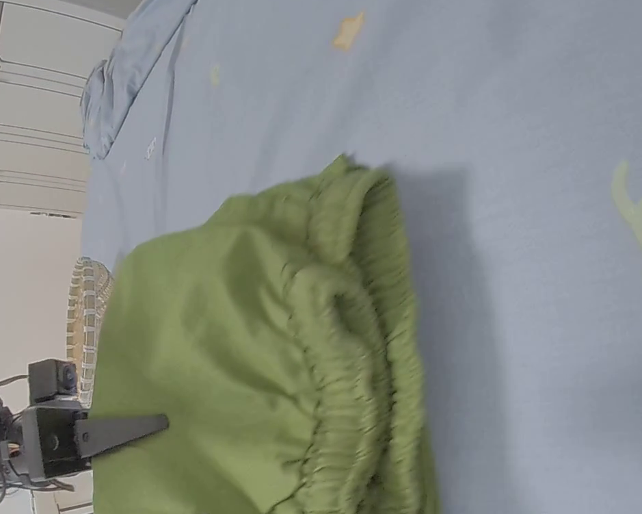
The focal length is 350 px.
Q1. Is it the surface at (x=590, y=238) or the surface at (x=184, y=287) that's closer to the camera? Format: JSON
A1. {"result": "surface at (x=590, y=238)"}

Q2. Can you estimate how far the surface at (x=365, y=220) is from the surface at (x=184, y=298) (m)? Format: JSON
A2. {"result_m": 0.109}

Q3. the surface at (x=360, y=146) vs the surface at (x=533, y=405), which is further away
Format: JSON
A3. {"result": "surface at (x=360, y=146)"}

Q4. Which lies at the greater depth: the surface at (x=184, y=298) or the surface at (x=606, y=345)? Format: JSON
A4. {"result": "surface at (x=184, y=298)"}

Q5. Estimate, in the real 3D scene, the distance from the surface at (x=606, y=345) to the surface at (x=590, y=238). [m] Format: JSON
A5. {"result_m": 0.040}

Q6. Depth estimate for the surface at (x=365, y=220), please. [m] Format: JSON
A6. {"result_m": 0.159}

